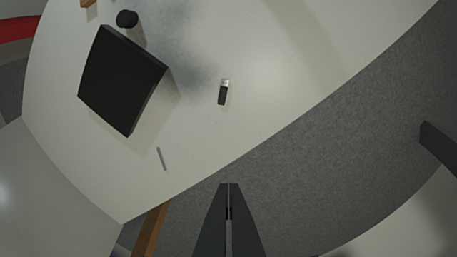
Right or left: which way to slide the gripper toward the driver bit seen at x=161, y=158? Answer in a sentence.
The driver bit seen at x=161, y=158 is positioned to the gripper's left.
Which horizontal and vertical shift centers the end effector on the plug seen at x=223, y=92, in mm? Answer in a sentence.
For a straight-on approach to the plug seen at x=223, y=92, shift the end effector 9 mm to the left and 4 mm up.
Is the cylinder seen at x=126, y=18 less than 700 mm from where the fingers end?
Yes
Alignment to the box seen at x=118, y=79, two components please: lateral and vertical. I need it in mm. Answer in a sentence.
The lateral and vertical move bringing the gripper in line with the box seen at x=118, y=79 is 206 mm to the left and 43 mm up.
